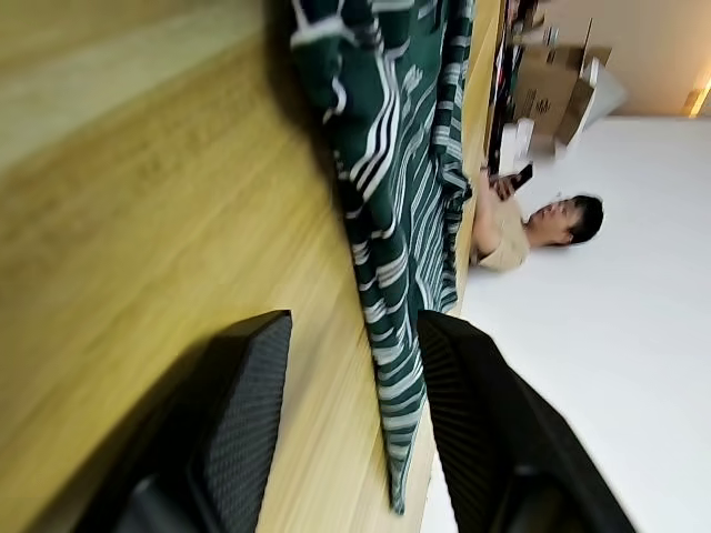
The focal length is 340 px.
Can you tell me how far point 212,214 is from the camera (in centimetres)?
8.0

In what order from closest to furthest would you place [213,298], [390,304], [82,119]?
[82,119], [213,298], [390,304]

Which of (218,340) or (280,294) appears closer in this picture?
(218,340)

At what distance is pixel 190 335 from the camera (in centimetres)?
7.9

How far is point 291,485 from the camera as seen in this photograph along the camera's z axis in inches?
5.13

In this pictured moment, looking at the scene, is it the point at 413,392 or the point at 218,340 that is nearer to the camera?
the point at 218,340

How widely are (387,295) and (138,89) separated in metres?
0.12

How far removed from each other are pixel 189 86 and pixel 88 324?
54 mm

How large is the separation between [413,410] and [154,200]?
219 millimetres

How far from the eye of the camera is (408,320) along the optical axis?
0.20m

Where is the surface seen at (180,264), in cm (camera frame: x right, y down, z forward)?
(-3.9, -0.5, 7.5)

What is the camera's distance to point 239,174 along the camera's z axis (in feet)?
0.28

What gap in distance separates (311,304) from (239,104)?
0.07 meters

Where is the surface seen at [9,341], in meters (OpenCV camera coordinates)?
(-0.056, 0.009, 0.053)

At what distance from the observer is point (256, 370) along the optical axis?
0.07m

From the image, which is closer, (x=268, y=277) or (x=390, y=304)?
(x=268, y=277)

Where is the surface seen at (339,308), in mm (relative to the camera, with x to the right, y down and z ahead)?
(-8, 9, 151)

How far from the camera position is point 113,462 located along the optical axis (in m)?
0.07

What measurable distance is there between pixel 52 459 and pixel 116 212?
0.05 meters

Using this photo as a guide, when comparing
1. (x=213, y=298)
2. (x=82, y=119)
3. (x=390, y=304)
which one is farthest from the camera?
(x=390, y=304)

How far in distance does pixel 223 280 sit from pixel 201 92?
0.04 metres

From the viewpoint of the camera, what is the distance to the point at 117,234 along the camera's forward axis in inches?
2.58

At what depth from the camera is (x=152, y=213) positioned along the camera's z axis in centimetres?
6.9
